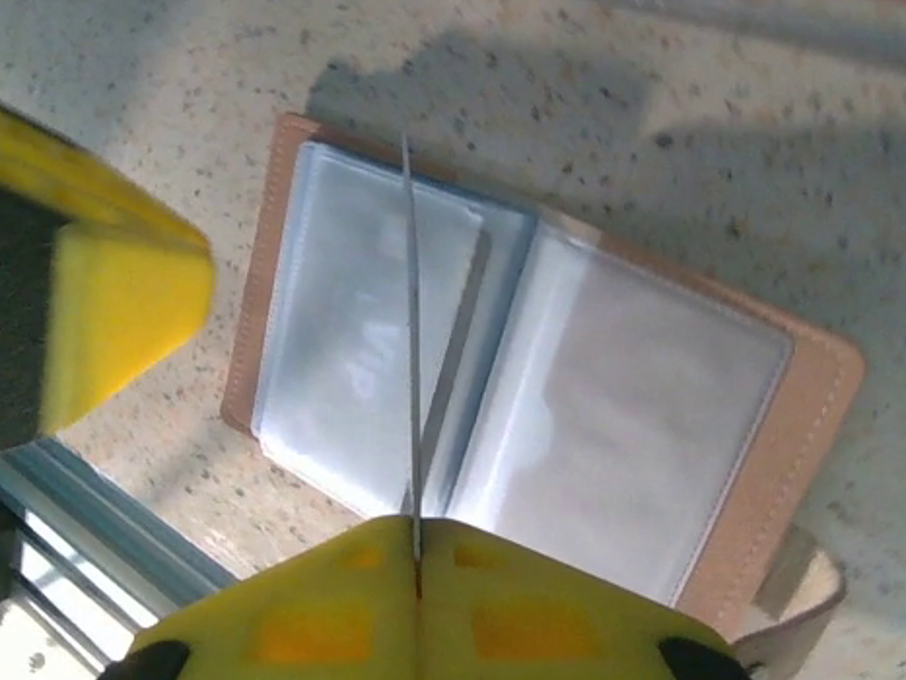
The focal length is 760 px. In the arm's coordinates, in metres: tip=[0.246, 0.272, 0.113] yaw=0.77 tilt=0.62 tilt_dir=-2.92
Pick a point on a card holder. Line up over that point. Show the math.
Card holder: pixel (601, 405)
Spot straight below the gripper: (622, 383)
Offset right in the image: about -0.004 m
Offset up in the image: about -0.006 m
Image right, in the arm's axes = (cos(yaw), sin(yaw)) = (cos(0.77), sin(0.77)) = (0.718, 0.696)
Image up, in the arm's axes = (-sin(yaw), cos(yaw)) = (-0.696, 0.718)
Move = offset right * image right + offset up * image up = -0.004 * (0.718, 0.696) + (-0.006) * (-0.696, 0.718) = (0.001, -0.007) m
Target = tip + move = (0.246, 0.272) + (0.001, -0.007) = (0.247, 0.265) m
Distance to move = sqrt(0.001^2 + (-0.007)^2) = 0.007 m
Lined up before moving (within 0.02 m)? 0.007 < 0.02, so yes
